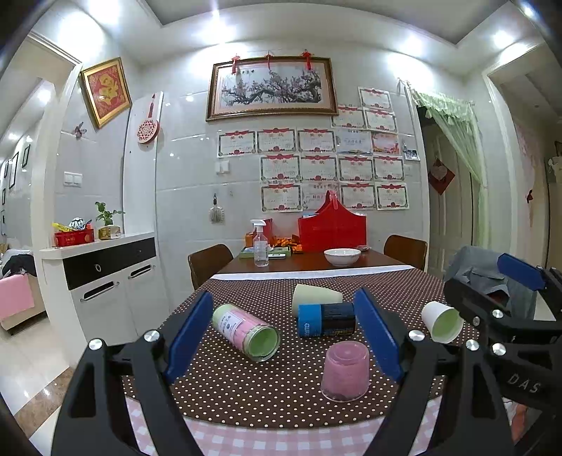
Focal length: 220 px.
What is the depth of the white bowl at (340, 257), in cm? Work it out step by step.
Real size ~ 14.7 cm
Edge pixels: (325, 257), (358, 257)
Size in the image = 358 - 325 = 33 px
Depth = focal length * real size / size in the image = 220 * 14.7 / 33 = 98.0 cm
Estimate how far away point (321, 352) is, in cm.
34.2
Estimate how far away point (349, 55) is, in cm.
134.4
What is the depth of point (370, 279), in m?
0.708
